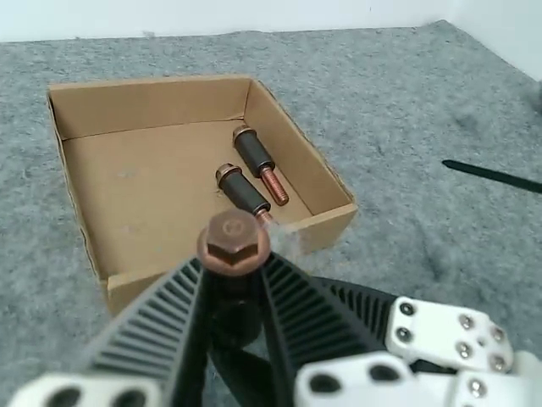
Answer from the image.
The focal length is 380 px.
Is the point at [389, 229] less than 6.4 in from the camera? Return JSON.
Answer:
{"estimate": false}
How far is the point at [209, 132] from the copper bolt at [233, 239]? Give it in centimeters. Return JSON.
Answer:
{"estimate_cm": 22.5}
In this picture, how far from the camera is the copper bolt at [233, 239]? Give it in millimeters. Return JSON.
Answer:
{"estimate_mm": 104}
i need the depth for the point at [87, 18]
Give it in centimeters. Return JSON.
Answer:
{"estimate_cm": 36.5}
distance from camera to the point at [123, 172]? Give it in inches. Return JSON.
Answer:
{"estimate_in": 10.4}
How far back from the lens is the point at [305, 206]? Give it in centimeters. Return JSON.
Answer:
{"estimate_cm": 28.4}
